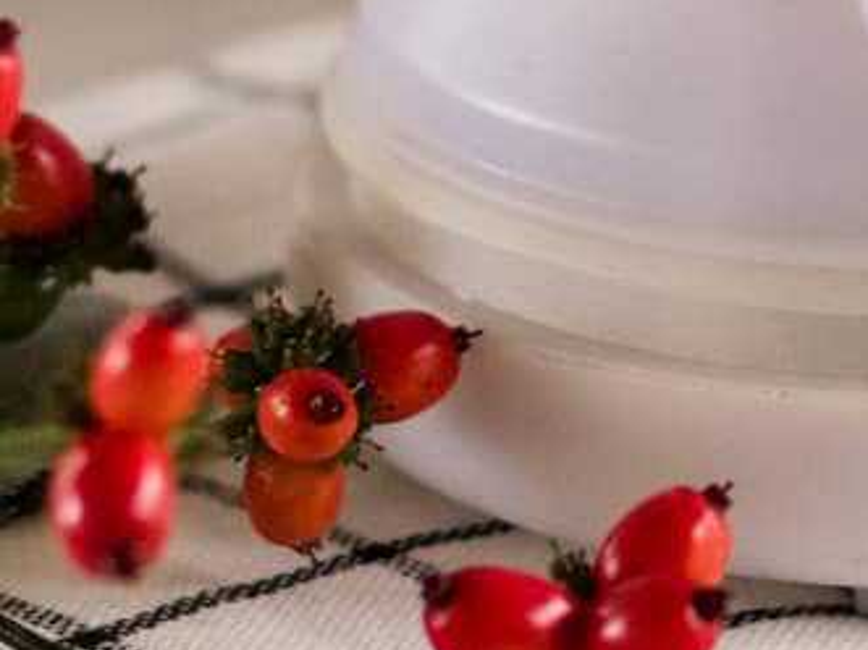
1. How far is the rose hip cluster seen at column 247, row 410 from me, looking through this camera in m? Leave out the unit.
0.517
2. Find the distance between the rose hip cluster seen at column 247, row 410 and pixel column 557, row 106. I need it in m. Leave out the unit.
0.035
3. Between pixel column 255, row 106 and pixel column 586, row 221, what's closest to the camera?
pixel column 586, row 221
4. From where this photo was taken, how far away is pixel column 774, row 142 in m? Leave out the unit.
0.514
